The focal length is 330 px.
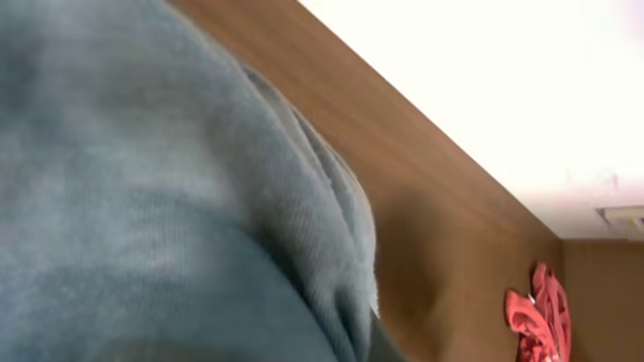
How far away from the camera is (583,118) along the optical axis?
1.621ft

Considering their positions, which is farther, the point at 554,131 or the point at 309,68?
the point at 554,131

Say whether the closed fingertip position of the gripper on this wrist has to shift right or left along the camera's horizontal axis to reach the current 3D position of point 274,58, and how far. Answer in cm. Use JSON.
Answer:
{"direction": "left", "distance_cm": 5.7}

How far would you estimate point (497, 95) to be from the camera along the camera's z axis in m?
0.494

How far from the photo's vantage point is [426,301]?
1.611ft

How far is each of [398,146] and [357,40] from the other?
0.544 ft

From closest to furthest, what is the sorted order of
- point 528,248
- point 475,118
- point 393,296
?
point 393,296 → point 475,118 → point 528,248

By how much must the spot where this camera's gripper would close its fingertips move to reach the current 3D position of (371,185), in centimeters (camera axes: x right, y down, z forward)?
(6.7, -2.8, 35.7)

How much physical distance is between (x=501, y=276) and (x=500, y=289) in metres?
0.027

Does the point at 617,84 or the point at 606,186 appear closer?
the point at 617,84

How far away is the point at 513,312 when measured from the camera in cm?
64.8

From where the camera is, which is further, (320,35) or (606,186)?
(606,186)

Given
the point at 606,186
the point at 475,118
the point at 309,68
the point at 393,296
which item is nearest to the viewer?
the point at 309,68

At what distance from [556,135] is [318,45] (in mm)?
425

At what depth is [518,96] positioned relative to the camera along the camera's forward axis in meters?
0.486

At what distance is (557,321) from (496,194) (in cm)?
32.5

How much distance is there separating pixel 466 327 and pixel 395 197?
0.270m

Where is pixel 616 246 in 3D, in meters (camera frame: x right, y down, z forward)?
(0.743, 0.166, 0.821)

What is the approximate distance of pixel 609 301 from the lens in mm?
785

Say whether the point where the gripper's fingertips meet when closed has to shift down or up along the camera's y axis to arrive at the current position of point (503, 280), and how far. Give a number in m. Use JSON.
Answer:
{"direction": "down", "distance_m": 0.166}

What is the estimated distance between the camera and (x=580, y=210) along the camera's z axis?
2.449ft

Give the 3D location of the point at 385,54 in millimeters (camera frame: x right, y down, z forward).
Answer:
(91, -187, 480)

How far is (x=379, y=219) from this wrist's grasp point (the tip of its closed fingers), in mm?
367

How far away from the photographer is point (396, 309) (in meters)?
0.447

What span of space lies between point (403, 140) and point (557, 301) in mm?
592

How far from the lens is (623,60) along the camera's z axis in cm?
39.3

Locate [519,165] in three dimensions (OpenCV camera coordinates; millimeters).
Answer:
(390, -32, 647)
